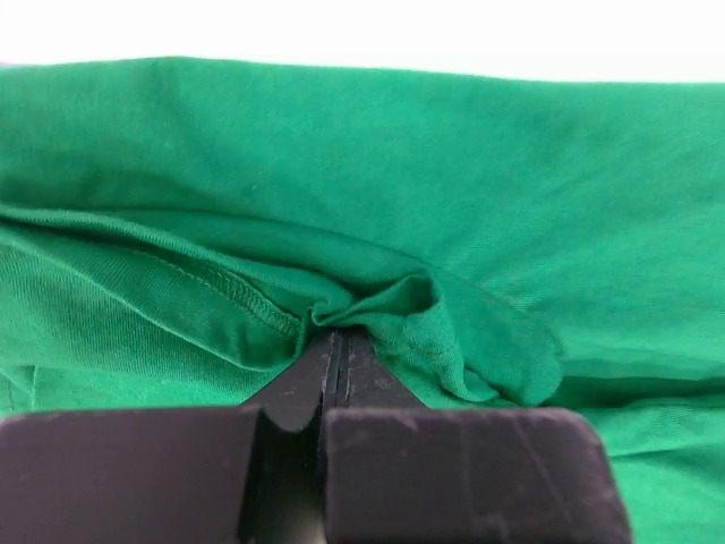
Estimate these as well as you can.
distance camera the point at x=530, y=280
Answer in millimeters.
Close to 139 mm.
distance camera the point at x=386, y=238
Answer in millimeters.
Close to 135 mm.
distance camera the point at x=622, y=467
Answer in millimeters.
Close to 165 mm.
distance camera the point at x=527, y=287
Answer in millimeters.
Close to 140 mm.
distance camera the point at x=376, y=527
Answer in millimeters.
Close to 29 mm.
